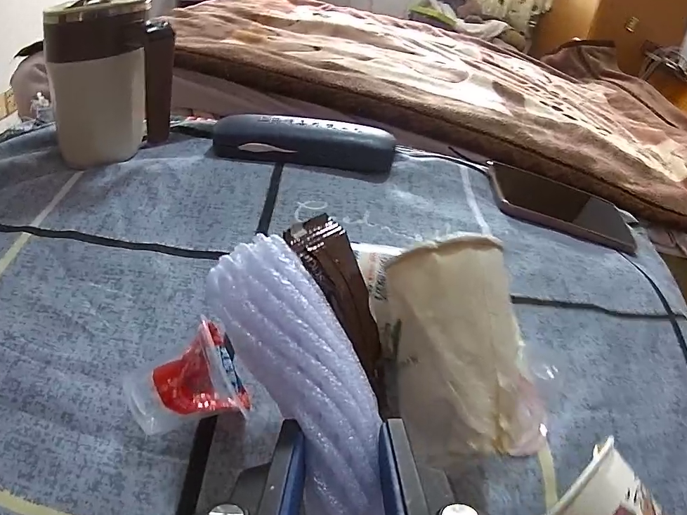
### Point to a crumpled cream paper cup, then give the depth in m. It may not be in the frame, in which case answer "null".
(459, 343), 0.148 m

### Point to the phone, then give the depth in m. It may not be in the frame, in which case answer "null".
(565, 206), 0.351 m

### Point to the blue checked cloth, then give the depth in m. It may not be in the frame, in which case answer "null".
(31, 329), 0.178 m

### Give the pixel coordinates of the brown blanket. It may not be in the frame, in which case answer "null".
(487, 90)

